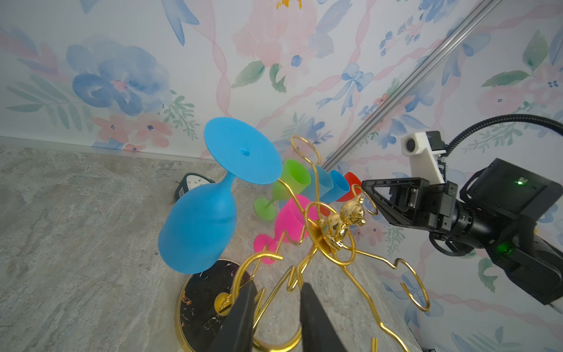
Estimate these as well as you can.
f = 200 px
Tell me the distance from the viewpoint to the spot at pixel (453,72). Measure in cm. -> 65.3
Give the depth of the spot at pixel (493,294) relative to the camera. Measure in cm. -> 56.9
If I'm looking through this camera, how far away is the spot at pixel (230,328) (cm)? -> 6.6
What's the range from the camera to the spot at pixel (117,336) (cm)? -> 27.7
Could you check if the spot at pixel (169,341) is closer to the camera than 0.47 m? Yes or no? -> Yes
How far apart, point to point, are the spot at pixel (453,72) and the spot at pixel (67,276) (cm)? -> 106.5
